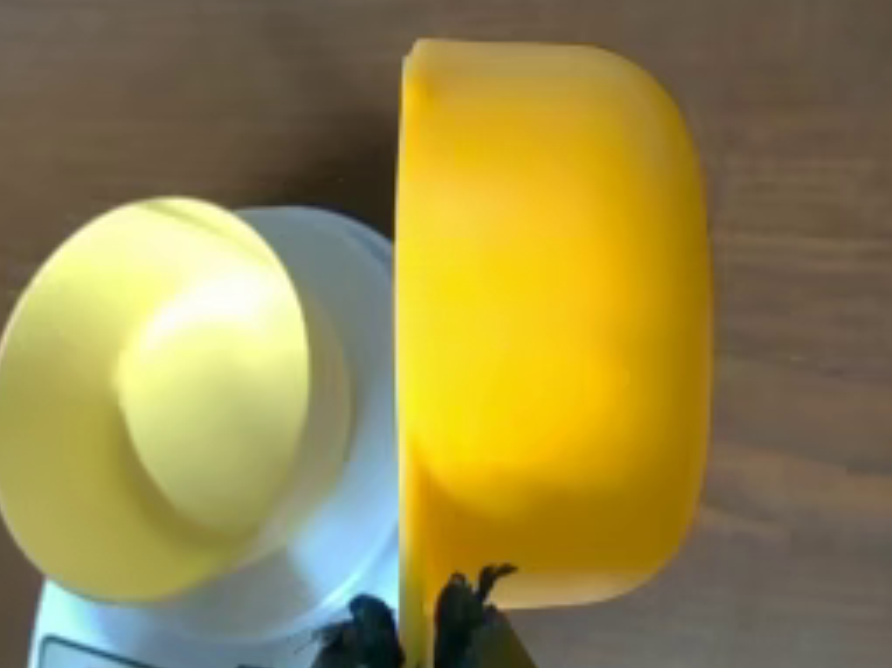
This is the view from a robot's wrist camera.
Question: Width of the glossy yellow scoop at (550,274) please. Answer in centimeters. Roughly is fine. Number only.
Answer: 3

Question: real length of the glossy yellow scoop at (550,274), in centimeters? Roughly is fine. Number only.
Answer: 5

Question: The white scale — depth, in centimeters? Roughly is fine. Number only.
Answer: 39

